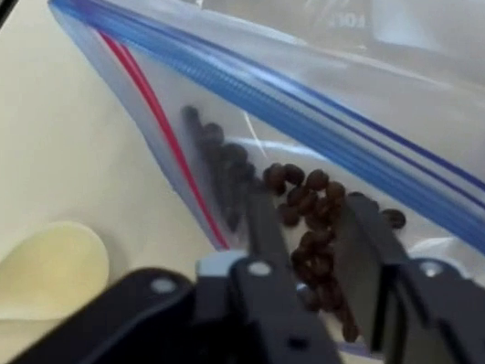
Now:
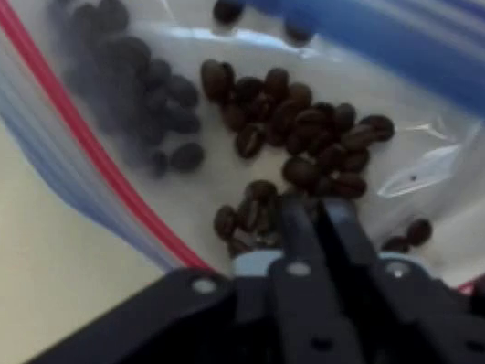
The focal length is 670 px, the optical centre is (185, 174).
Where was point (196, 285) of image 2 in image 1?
on the gripper
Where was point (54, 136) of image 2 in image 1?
[185, 209]
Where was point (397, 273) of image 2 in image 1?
on the gripper
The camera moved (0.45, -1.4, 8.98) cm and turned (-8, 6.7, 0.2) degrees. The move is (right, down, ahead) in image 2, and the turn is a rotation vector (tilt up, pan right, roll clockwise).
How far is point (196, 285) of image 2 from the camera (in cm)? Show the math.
Same point in image 1: it moves with the camera, so can't triangulate
Depth ~ 11.9 cm
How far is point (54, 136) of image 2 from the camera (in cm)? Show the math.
Same point in image 1: (185, 209)
Lens distortion: small
With the camera's turn undone = (185, 209) rotated by (8, -6.7, -0.2) degrees = (106, 115)
Disparity in x = 106 - 54 = 52 px
Pixels from centre = 106 - 185 = -79 px
Depth = (focal length * move right - pixels from centre * move ahead) / disparity = (670 * 0.45 - (-79) * 8.98) / 52 = (301.5 - (-709.42)) / 52 = 1010.92 / 52 = 19.4 cm
